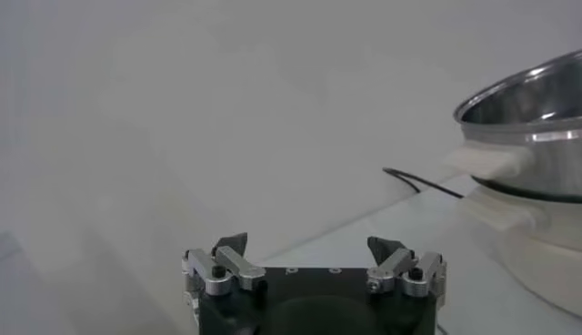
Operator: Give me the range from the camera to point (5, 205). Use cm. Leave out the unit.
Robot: 57.2
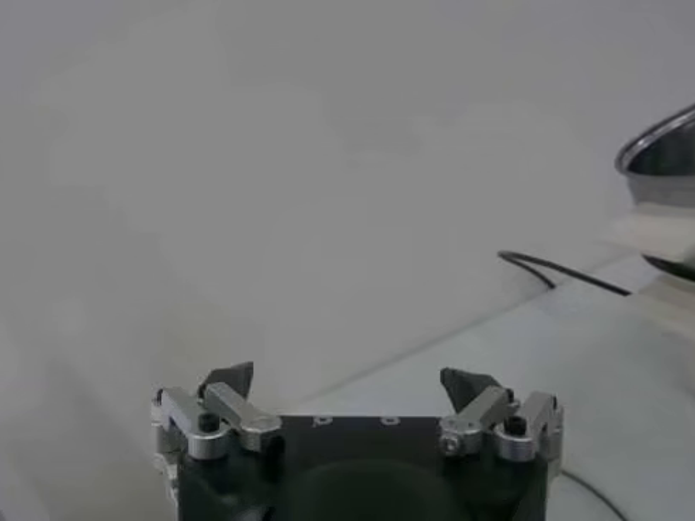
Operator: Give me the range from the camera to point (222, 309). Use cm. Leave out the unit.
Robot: 63.8
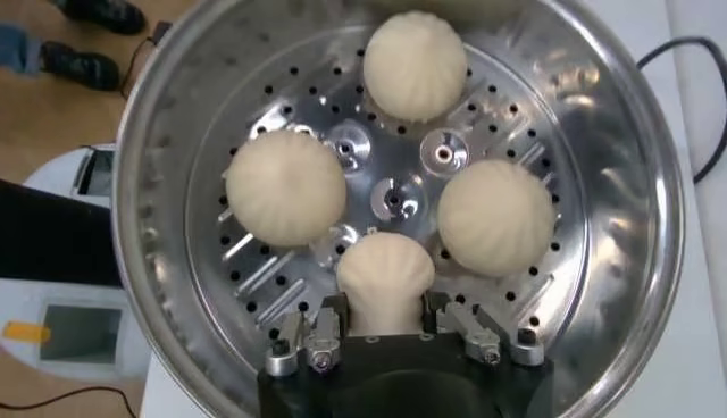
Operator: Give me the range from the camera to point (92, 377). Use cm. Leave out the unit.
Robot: 80.2
